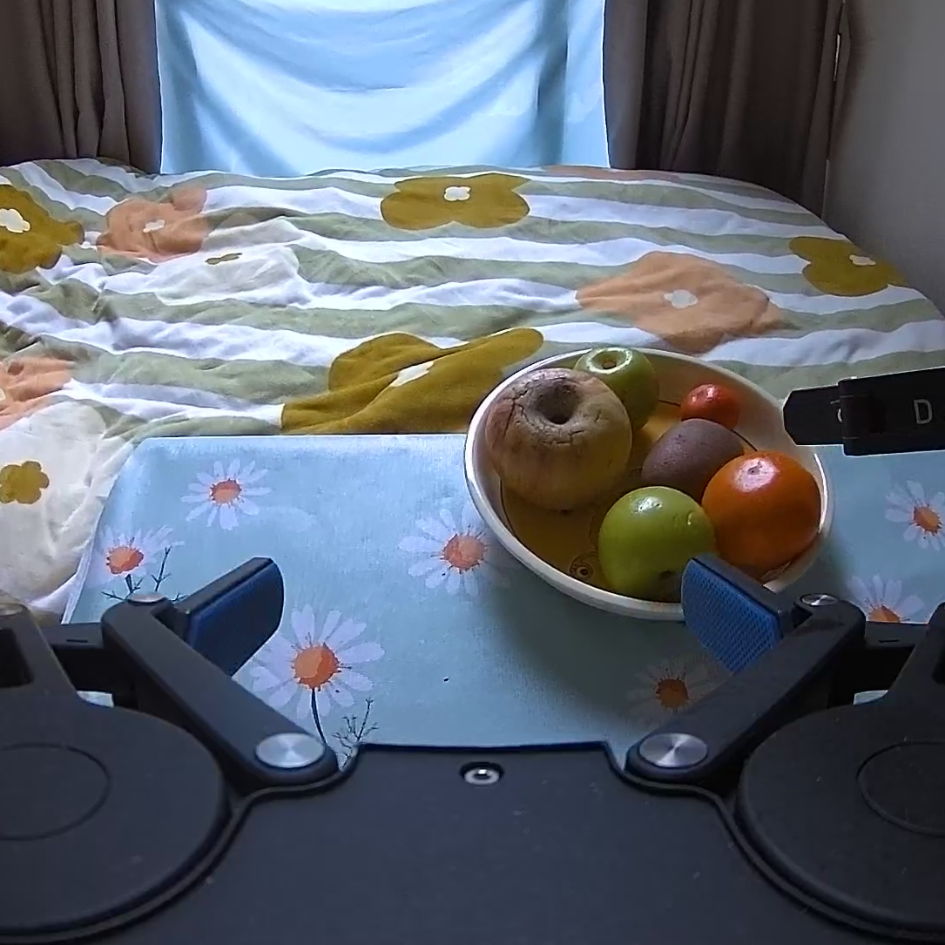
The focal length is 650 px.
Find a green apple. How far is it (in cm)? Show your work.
Position in the image: (654, 529)
Edge pixels: (609, 584), (691, 499)
Size in pixels = √((691 − 609)² + (584 − 499)²) = 118 px
True size ≈ 5.3 cm
Depth = focal length × true size / size in pixels = 650 × 5.3 / 118 = 29.2 cm
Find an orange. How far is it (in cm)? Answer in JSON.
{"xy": [760, 502], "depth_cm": 28.1}
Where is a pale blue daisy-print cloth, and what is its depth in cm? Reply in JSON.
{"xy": [416, 632], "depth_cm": 29.2}
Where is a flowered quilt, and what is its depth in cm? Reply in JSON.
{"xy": [10, 326], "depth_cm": 82.7}
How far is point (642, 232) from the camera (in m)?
1.058
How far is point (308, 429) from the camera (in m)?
0.675
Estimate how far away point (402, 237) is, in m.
1.034
